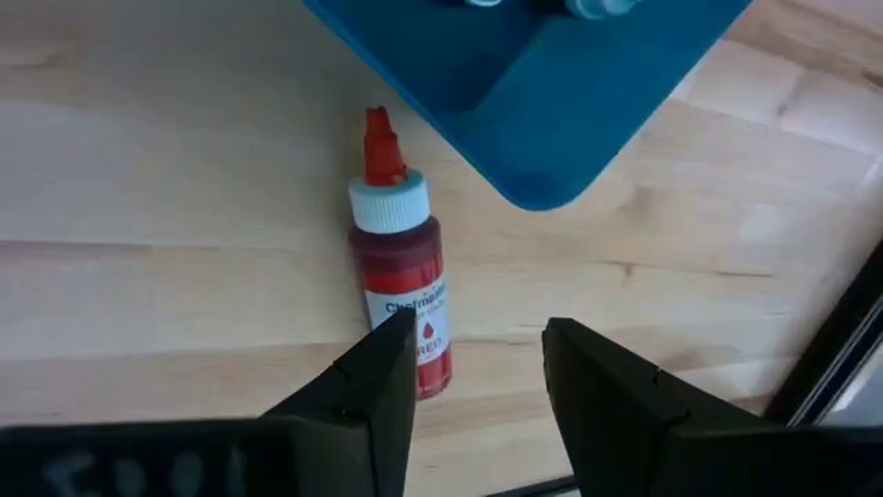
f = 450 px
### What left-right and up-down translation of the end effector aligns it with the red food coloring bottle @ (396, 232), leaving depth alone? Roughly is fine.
left 0.03 m, up 0.01 m

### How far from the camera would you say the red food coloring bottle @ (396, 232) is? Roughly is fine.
approx. 0.16 m

